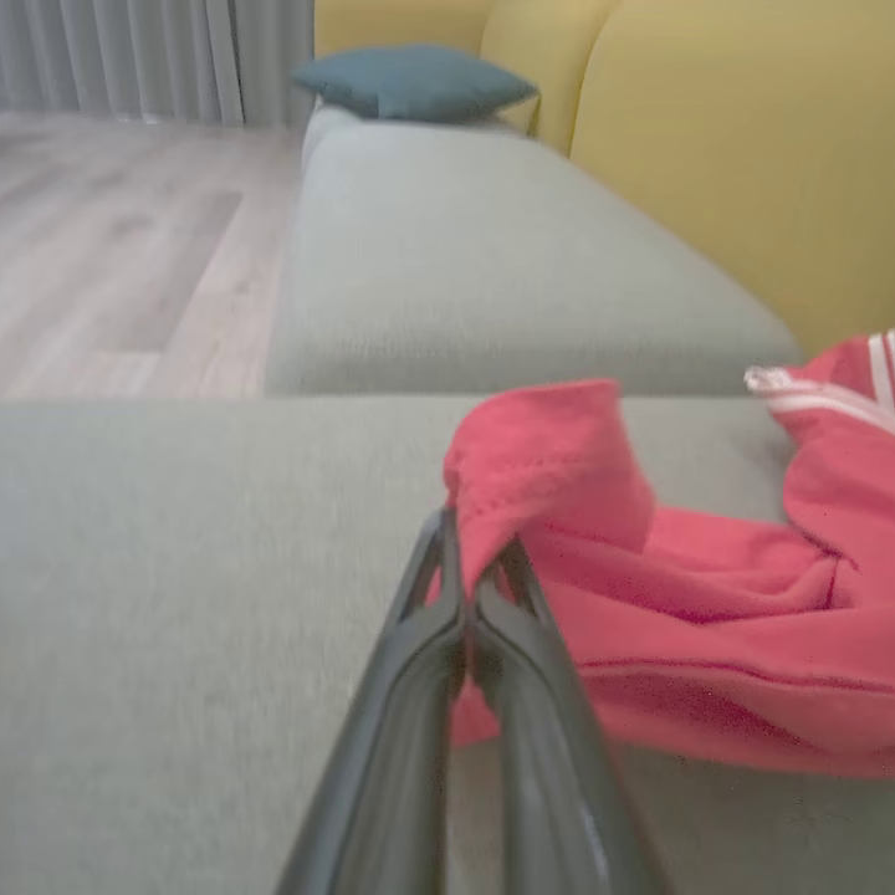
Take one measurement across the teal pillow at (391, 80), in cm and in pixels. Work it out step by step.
Real size ≈ 63.1 cm
Edges: (293, 74), (535, 90)
Size in pixels = √((535 - 293)² + (90 - 74)²) = 243 px
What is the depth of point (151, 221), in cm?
176.9
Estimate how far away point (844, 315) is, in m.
0.649
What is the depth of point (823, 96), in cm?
67.5
